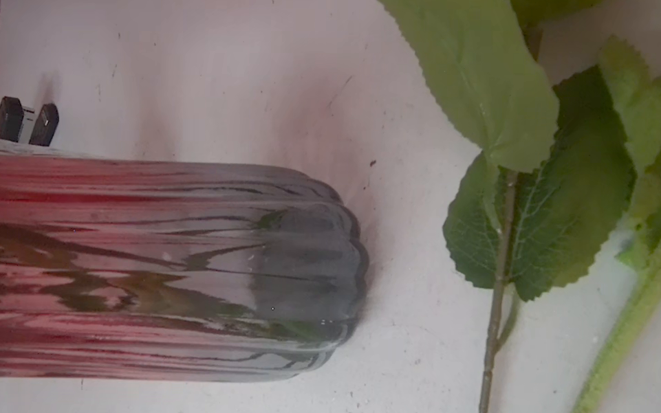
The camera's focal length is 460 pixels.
Prompt: Where along the depth axis is pixel (622, 190), counting from the camera? Measure in cm. Number only.
Response: 17.1

Prompt: what is distance of pixel (452, 192) to the camera
Measure in cm. Number only.
Response: 22.2

Prompt: Please tell me the depth of pixel (237, 56) as seen from the camera. Measure in cm. Number only.
Response: 32.9

